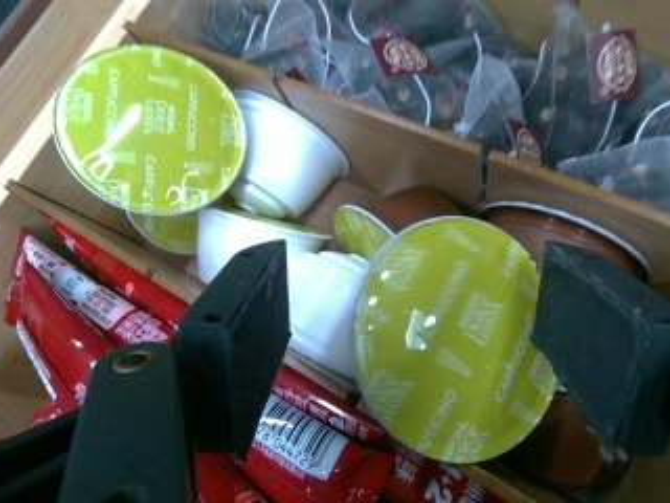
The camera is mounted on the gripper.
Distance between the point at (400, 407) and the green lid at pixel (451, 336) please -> about 1.8 cm
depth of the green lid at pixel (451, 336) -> about 9.6 cm
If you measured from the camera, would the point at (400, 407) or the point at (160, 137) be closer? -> the point at (400, 407)
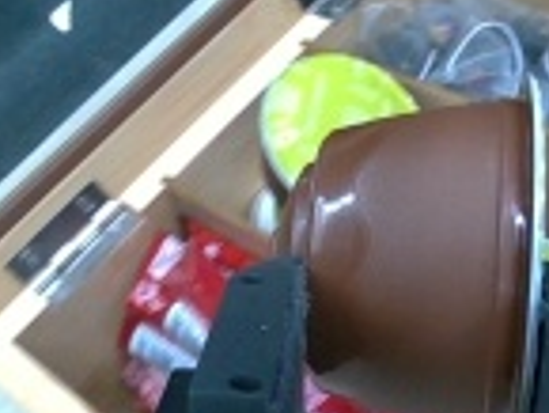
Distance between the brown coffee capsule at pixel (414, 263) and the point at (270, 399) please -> about 3.3 cm
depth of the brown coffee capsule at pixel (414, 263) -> about 9.9 cm
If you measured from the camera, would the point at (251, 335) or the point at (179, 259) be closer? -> the point at (251, 335)
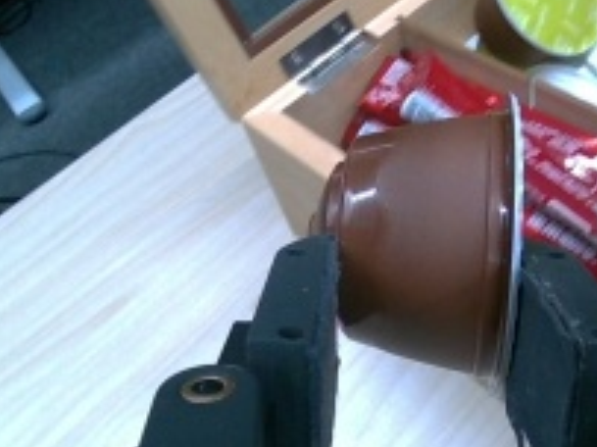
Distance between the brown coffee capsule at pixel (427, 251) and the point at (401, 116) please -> about 16.1 cm
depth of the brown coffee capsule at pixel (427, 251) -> about 10.0 cm
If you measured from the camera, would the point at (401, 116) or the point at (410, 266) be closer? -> the point at (410, 266)
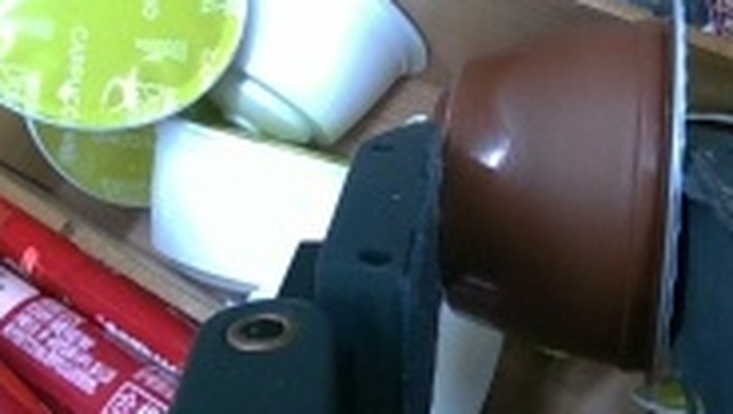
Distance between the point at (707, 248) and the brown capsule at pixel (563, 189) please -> about 1.8 cm
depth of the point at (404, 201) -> about 8.6 cm
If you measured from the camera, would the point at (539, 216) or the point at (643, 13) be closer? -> the point at (539, 216)
